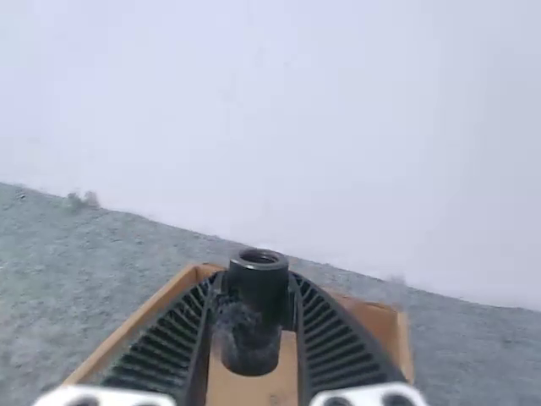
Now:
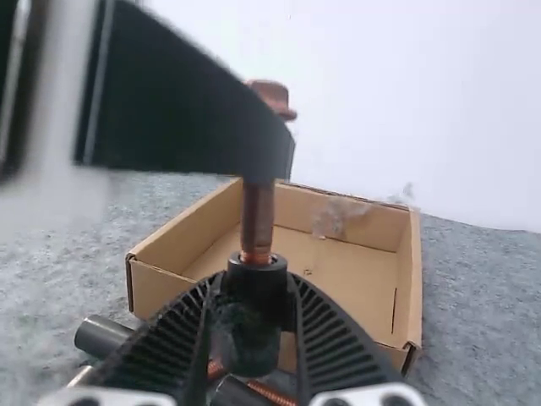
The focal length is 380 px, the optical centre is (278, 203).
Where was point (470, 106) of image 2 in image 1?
[453, 173]
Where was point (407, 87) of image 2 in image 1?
[383, 152]
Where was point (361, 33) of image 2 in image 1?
[331, 93]
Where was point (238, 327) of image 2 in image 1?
moved
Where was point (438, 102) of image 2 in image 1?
[418, 169]
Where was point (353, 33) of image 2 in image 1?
[323, 93]
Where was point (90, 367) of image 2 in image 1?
out of view
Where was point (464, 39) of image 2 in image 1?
[444, 102]
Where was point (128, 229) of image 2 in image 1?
[52, 340]
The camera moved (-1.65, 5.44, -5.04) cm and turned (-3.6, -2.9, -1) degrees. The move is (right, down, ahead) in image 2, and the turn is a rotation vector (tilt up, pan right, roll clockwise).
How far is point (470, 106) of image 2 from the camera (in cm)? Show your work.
Same point in image 1: (453, 173)
Lens distortion: small
Corrected for the turn = (453, 173) rotated by (3.6, 2.9, 1) degrees = (479, 151)
Parallax in y = 151 - 106 = 45 px
Pixels from centre = 151 - 203 = -52 px
Depth = (focal length × move down - pixels from centre × move ahead) / parallax = (380 × 5.44 - (-52) × (-5.04)) / 45 = (2067.2 - 262.08) / 45 = 1805.12 / 45 = 40.1 cm
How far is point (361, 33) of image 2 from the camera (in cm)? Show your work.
Same point in image 1: (331, 93)
Lens distortion: small
Corrected for the turn = (331, 93) rotated by (3.6, 2.9, 1) degrees = (354, 67)
Parallax in y = 67 - 33 = 34 px
Pixels from centre = 67 - 203 = -136 px
Depth = (focal length × move down - pixels from centre × move ahead) / parallax = (380 × 5.44 - (-136) × (-5.04)) / 34 = (2067.2 - 685.44) / 34 = 1381.76 / 34 = 40.6 cm
